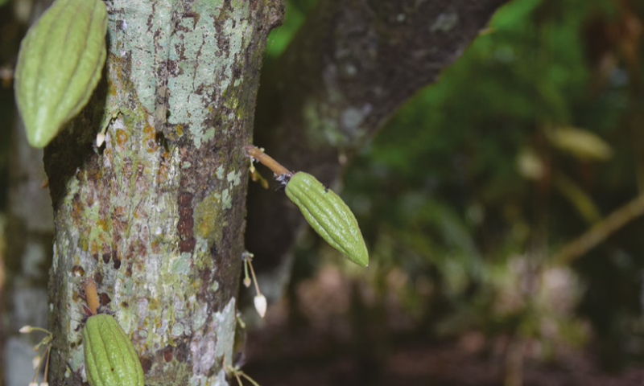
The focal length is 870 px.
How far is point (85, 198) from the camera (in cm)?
37.3
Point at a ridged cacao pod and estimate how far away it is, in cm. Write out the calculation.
Location: (328, 216)
Edge pixels: (293, 175), (368, 264)
Apparent size = √((368 - 293)² + (264 - 175)²) = 116 px
Physical size ≈ 5.2 cm
Distance = focal length × physical size / apparent size = 870 × 5.2 / 116 = 39.0 cm
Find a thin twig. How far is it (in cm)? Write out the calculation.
Location: (267, 161)
Edge pixels: (246, 146), (291, 175)
Apparent size = √((291 - 246)² + (175 - 146)²) = 54 px
Physical size ≈ 2.4 cm
Distance = focal length × physical size / apparent size = 870 × 2.4 / 54 = 38.7 cm
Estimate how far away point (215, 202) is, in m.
0.386
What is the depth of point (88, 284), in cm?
37.6
